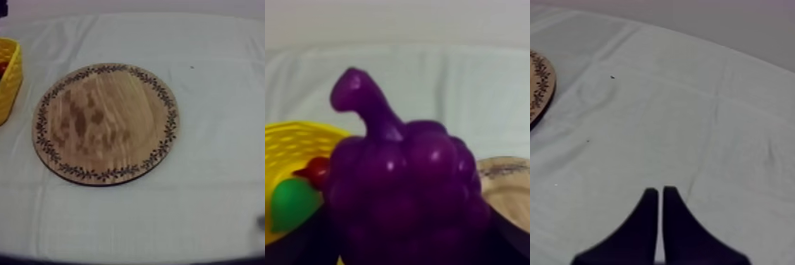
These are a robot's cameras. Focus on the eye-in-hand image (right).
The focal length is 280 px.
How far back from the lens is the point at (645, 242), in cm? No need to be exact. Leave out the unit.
7

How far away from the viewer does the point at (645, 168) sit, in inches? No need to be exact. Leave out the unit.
13

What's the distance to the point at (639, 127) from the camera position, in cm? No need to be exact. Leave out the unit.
36

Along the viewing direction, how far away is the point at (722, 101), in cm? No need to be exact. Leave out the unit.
43

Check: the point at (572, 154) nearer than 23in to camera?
yes

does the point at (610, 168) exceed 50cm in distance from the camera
no

